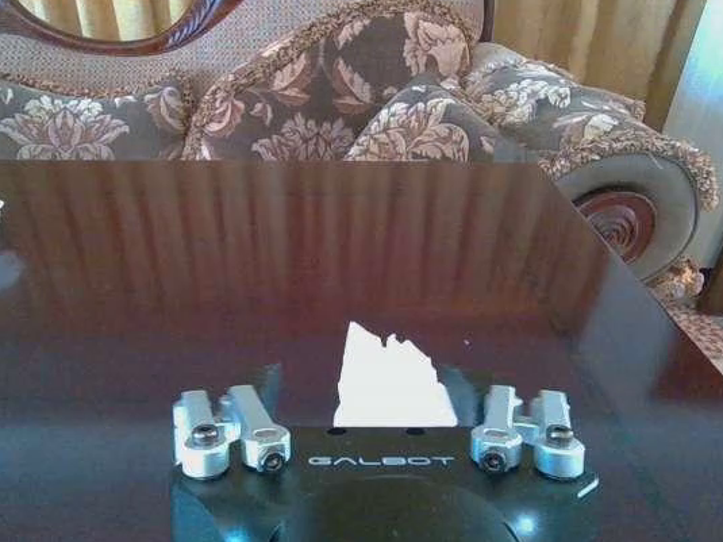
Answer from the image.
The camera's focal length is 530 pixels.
Guess how far the point at column 10, row 130 is from the lens. (in feet) Round it.
Answer:
4 feet
What's the z-distance of the point at column 277, row 77 from the camera? (in feet) Round it.
Answer:
4 feet
The point at column 170, row 57 is less than 3 feet from camera, true? Answer yes or no.
Answer:
no
Work out how far the point at column 162, row 123 is from the camera's viewpoint. (in feet) Round it.
Answer:
5 feet
Can you estimate how far the point at column 110, row 502 is from the point at column 162, row 123? (in feet) Round it.
Answer:
4 feet
